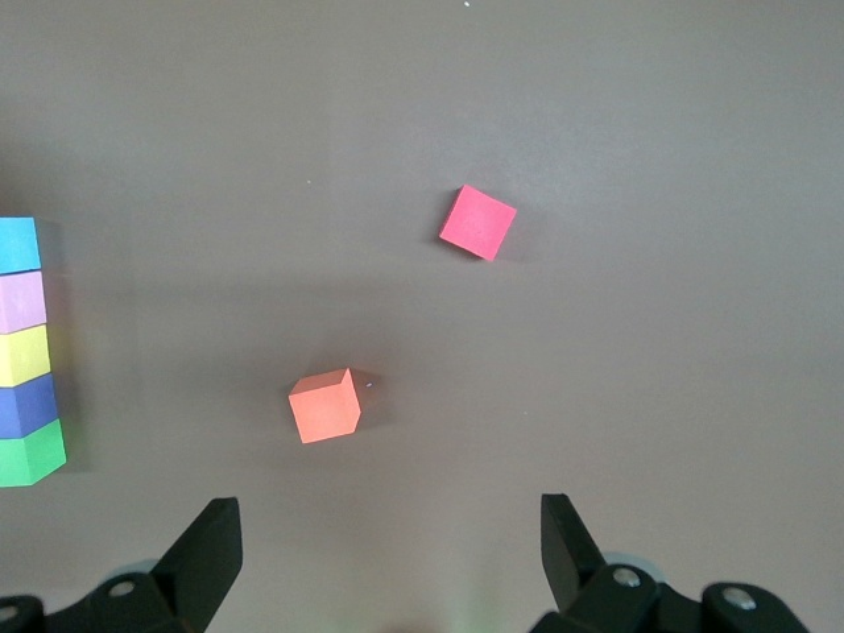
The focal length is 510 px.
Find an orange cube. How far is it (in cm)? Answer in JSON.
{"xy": [325, 406], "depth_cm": 56.6}
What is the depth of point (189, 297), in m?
0.60
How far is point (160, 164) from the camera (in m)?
0.57
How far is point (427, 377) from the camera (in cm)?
62.2
